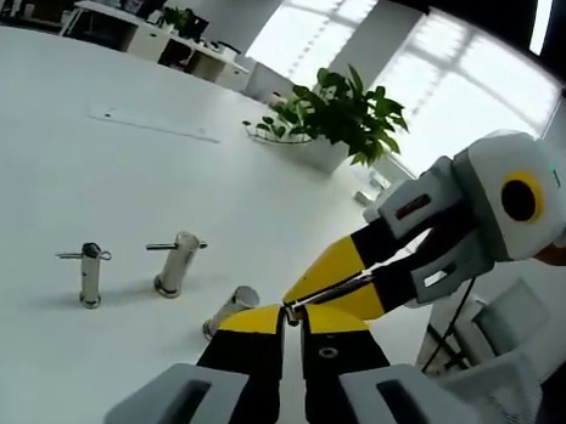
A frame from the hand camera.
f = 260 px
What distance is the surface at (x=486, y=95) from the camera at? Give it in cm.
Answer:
around 175.2 centimetres
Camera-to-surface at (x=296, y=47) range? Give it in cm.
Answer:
around 327.0 centimetres
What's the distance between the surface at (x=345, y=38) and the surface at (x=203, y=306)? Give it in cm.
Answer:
around 358.8 centimetres
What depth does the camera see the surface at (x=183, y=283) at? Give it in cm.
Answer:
around 22.8 centimetres
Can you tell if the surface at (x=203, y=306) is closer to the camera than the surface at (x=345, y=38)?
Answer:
yes
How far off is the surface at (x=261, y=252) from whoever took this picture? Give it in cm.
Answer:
around 33.8 centimetres
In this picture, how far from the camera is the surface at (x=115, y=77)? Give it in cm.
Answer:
around 48.3 centimetres
